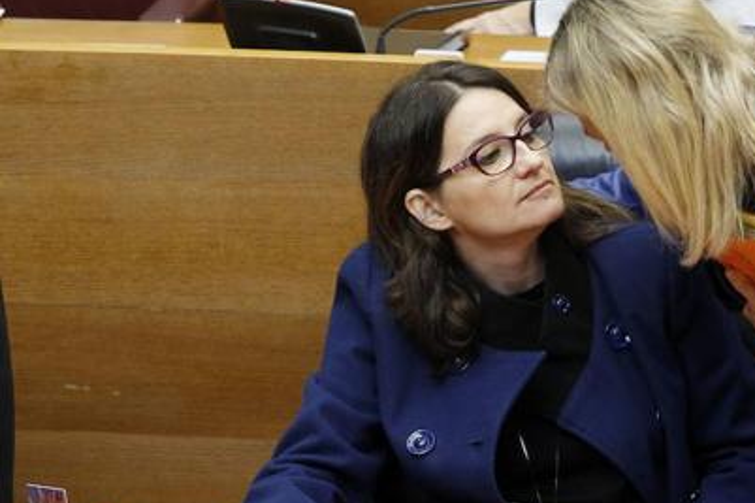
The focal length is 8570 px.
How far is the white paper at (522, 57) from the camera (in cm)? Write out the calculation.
Edge pixels: (501, 55), (546, 58)
Real size ≈ 5.2 cm
Size in pixels = sqrt((546 - 501)^2 + (58 - 55)^2) = 45 px
Distance = focal length * real size / size in pixels = 8570 * 5.2 / 45 = 990.3 cm
